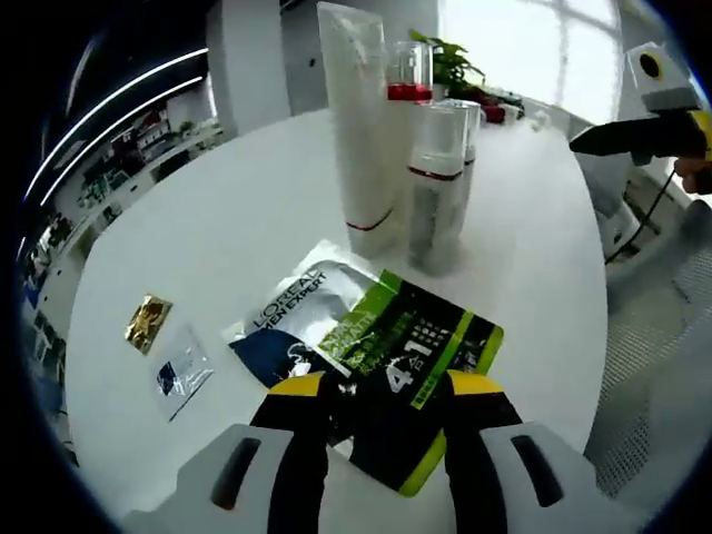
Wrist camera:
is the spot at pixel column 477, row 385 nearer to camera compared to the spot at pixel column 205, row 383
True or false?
true
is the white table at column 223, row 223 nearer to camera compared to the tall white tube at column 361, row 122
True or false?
false
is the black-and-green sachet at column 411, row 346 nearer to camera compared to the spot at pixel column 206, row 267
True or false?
true
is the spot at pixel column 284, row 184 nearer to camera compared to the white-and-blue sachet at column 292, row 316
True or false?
false
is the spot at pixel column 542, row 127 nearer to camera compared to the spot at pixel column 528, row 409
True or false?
false
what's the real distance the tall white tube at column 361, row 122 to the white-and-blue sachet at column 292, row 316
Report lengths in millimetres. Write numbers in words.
one hundred thirty-one millimetres
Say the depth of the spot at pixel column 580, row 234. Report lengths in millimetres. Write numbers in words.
two hundred fourteen millimetres
